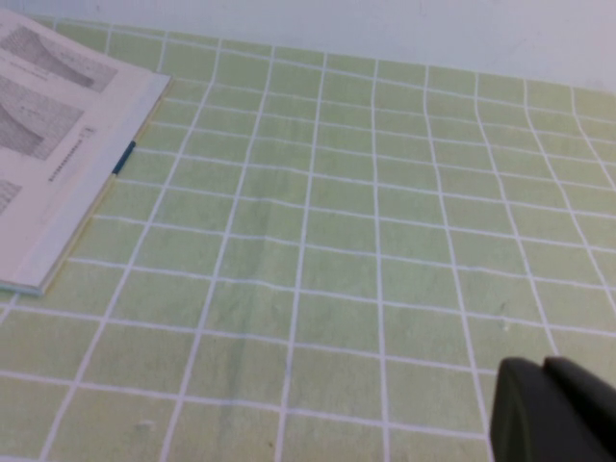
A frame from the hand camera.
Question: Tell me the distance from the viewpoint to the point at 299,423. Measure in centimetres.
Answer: About 27.3 centimetres

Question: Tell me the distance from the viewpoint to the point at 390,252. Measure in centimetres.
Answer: About 37.3 centimetres

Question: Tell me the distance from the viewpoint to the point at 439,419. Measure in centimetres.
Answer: About 28.7 centimetres

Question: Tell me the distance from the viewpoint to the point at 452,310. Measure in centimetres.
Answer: About 34.3 centimetres

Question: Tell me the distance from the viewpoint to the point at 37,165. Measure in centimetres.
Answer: About 37.7 centimetres

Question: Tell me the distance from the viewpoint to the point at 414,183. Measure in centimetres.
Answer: About 43.7 centimetres

